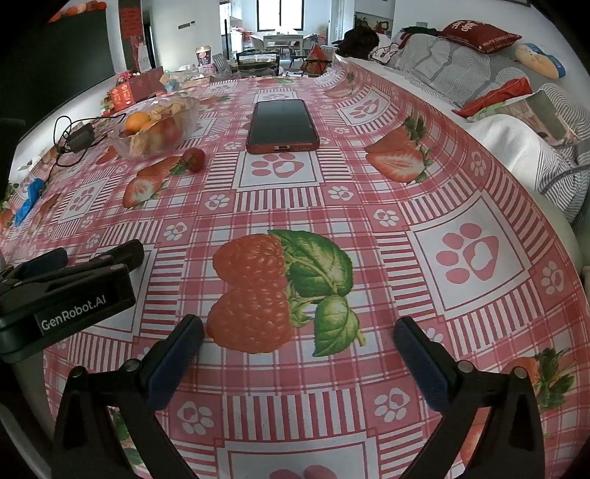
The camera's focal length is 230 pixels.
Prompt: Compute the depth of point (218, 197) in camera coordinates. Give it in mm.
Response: 171 millimetres

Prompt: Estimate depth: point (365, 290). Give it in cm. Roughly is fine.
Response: 12 centimetres

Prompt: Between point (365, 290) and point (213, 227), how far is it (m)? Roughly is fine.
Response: 0.11 metres

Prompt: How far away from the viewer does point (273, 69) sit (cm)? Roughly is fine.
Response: 64 centimetres

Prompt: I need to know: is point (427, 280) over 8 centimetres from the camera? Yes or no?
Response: yes

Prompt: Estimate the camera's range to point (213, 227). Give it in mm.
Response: 152 millimetres

